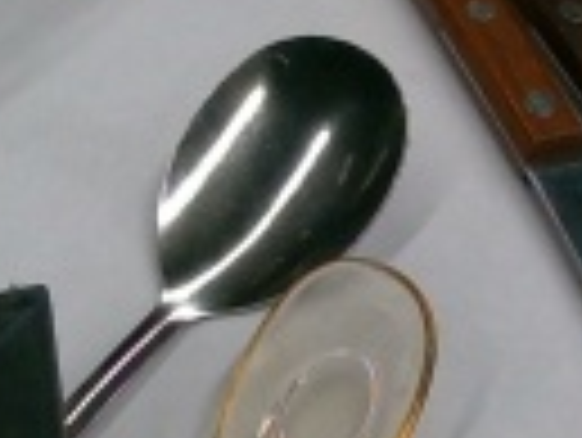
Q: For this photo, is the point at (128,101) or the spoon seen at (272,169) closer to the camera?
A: The spoon seen at (272,169) sits closer.
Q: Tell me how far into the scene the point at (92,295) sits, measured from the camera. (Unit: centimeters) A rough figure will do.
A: Approximately 16 cm.
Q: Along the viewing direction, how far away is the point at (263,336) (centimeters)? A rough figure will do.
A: Approximately 15 cm.
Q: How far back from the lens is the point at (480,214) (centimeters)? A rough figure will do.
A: Around 17 cm.
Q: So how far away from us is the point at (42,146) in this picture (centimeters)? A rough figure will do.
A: That's 19 cm.
